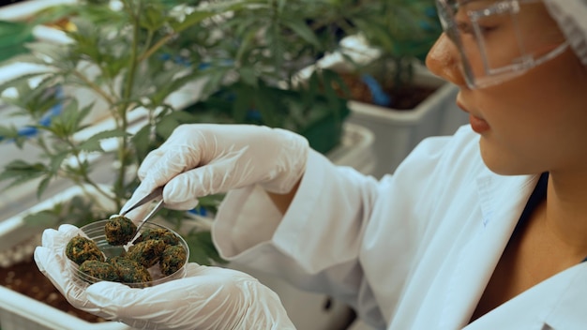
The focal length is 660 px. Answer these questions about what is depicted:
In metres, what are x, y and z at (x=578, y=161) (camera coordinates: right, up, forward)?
(0.31, 0.00, 0.72)

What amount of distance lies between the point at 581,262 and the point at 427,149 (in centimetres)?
38

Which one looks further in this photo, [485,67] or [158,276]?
[158,276]

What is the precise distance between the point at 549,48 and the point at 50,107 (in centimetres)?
80

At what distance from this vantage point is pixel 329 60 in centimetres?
199

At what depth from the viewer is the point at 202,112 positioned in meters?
1.30

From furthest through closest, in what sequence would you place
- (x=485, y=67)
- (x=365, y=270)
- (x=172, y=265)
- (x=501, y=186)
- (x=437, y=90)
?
(x=437, y=90) → (x=365, y=270) → (x=501, y=186) → (x=172, y=265) → (x=485, y=67)

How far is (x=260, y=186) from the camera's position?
1.09 m

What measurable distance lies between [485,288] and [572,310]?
17 centimetres

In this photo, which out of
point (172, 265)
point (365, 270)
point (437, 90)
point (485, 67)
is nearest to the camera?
point (485, 67)

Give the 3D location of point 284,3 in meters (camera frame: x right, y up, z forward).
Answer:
(-0.01, 0.27, 1.09)

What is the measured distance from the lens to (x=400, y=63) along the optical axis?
2004mm

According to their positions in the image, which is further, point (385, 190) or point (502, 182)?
point (385, 190)

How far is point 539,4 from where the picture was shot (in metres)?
0.57

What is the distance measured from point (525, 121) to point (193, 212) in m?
0.74

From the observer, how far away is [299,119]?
144 cm

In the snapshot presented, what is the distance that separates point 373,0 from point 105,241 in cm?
107

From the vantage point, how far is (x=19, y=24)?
152cm

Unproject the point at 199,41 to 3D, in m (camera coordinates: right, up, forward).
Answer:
(-0.18, 0.24, 1.27)

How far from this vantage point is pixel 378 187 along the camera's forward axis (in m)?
1.17

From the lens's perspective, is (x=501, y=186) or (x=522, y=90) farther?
(x=501, y=186)

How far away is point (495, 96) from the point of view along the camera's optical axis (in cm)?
65

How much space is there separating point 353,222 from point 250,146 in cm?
25
